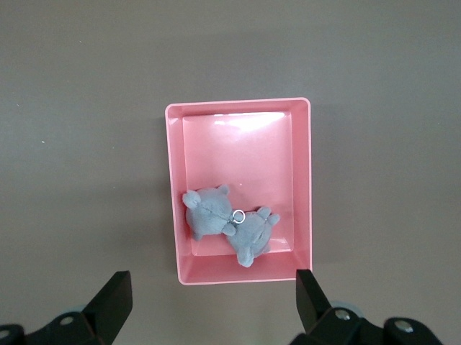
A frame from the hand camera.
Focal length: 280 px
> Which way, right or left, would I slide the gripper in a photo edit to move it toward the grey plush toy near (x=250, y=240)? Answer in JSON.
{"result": "right"}
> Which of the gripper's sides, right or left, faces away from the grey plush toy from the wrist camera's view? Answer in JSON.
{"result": "left"}
